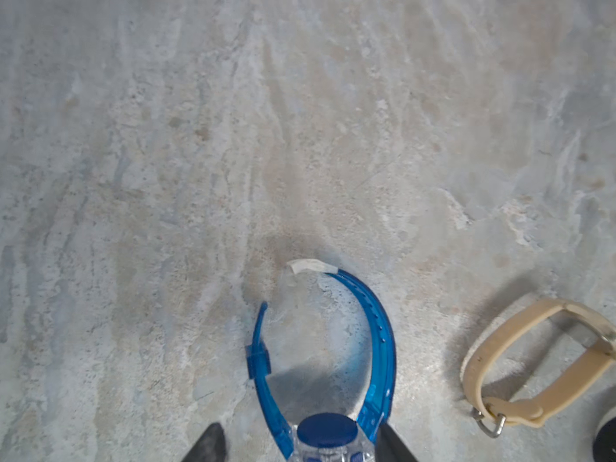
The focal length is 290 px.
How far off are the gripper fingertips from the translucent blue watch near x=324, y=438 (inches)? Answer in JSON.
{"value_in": 1.7}

